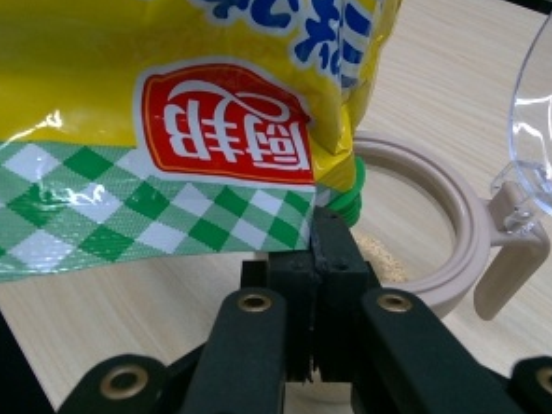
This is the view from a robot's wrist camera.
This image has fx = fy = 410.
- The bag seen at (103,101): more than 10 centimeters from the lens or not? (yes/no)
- no
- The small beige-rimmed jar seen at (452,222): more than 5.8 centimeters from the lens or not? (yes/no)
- yes
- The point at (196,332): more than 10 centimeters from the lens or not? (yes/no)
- yes
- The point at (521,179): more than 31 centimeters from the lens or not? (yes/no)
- no
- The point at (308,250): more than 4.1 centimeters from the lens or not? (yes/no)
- yes
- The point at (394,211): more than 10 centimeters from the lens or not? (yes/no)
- yes
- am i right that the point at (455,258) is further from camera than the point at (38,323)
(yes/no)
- no
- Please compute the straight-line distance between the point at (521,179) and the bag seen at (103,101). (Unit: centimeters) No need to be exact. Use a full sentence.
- A straight line from the point at (521,179) to the bag seen at (103,101) would be 12 centimeters long.
